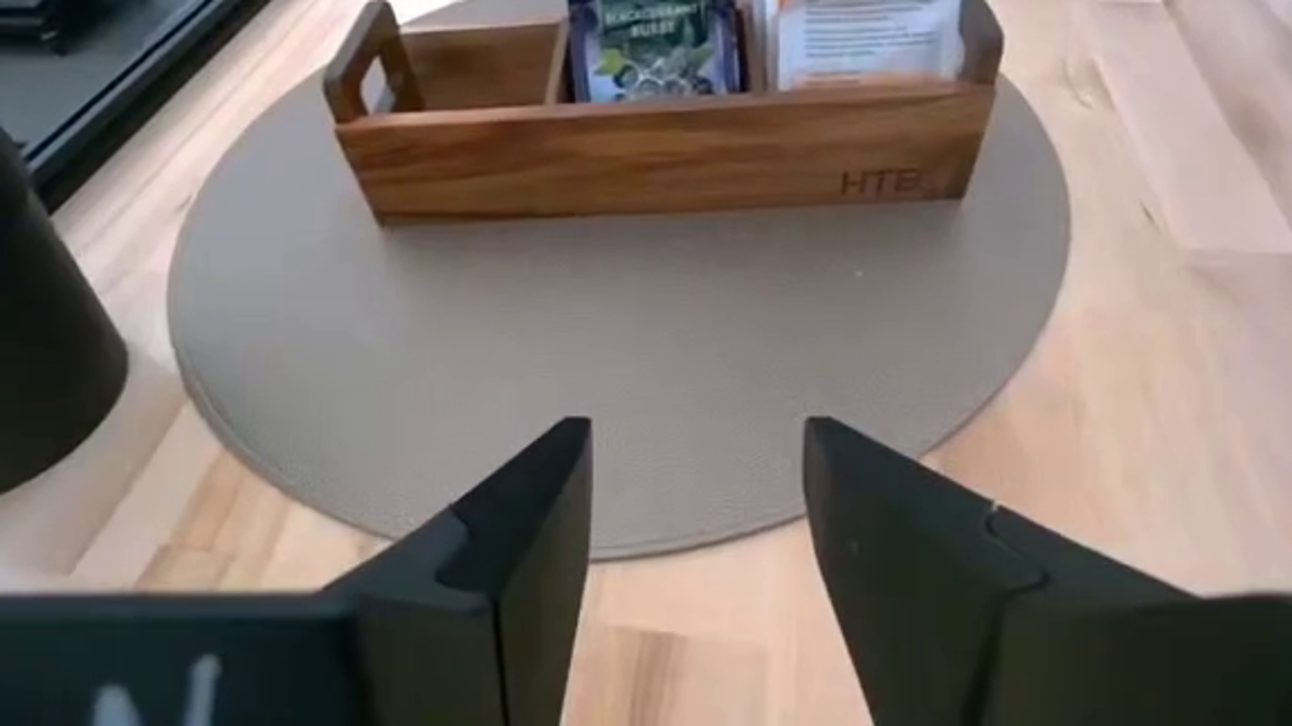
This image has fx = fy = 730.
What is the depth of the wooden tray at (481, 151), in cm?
26.3
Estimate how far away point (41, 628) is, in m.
0.034
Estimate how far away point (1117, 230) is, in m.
0.268
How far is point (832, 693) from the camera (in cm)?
17.6
